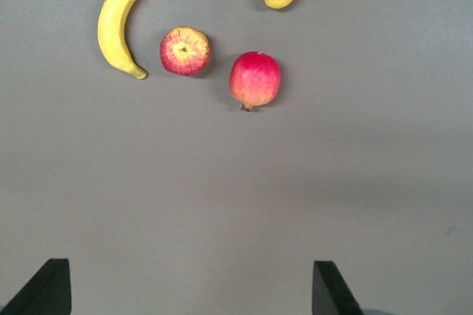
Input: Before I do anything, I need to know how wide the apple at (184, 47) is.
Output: Approximately 72 millimetres
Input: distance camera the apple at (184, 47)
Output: Approximately 586 millimetres
